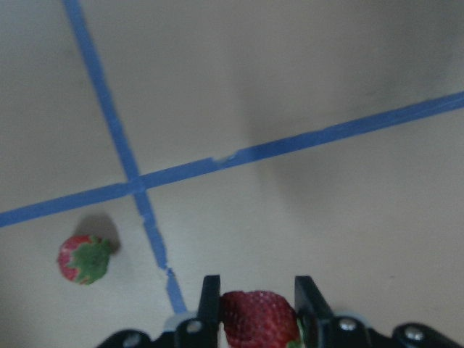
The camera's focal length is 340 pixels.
(1) I'm curious how wide the strawberry at (83,260) is. [millimetres] A rough figure will do. Format: JSON
Solution: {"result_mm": 30}
(2) What is the depth value of the strawberry at (83,260) (millimetres)? A rough figure will do. Format: JSON
Solution: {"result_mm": 206}
